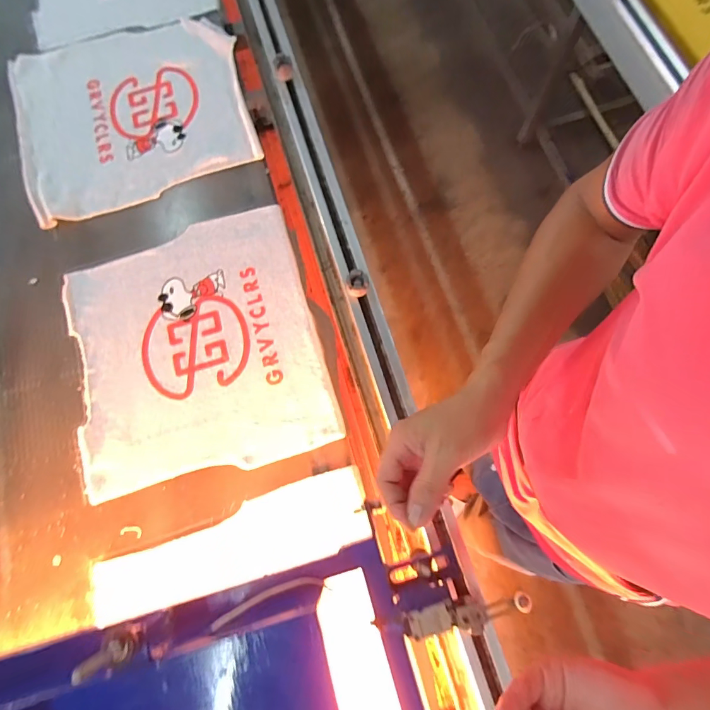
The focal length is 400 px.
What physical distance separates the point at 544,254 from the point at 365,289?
32.2 cm

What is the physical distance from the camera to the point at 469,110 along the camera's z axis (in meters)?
1.62

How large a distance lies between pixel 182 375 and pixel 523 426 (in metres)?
0.54

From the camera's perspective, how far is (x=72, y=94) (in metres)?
0.83

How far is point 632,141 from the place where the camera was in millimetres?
294

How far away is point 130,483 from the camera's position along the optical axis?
633 mm

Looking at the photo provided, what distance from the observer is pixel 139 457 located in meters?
0.64

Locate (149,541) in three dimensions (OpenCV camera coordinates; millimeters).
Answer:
(-315, 287, 611)

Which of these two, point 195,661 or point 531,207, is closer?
point 195,661

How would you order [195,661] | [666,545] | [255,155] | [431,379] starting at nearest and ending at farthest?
[666,545]
[195,661]
[255,155]
[431,379]

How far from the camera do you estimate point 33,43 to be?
2.822 feet

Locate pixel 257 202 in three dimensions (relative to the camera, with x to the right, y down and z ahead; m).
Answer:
(-0.186, -0.291, 0.758)

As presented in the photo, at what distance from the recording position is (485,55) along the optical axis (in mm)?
1709

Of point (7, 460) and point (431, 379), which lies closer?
point (7, 460)

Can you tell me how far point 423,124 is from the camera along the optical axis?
1.63m

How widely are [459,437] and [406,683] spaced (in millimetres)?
365

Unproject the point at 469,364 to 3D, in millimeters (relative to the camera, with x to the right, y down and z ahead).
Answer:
(412, 34, 1420)

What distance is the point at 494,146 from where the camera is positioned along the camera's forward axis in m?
1.58

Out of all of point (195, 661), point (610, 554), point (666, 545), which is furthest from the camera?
point (195, 661)

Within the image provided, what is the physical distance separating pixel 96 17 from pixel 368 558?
1.23 meters

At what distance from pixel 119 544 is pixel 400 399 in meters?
0.49

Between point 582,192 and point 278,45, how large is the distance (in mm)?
763
